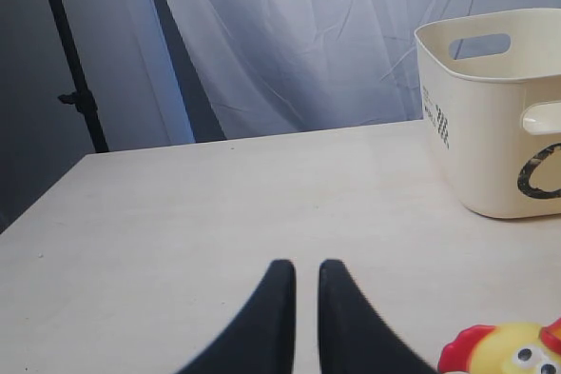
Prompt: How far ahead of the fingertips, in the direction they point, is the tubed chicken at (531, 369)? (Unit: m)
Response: 0.083 metres

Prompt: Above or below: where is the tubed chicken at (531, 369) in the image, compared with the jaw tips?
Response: below

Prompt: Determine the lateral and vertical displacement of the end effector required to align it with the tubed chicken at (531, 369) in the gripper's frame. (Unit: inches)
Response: 4.4 inches right, 4.1 inches down

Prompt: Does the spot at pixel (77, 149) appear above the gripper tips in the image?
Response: yes

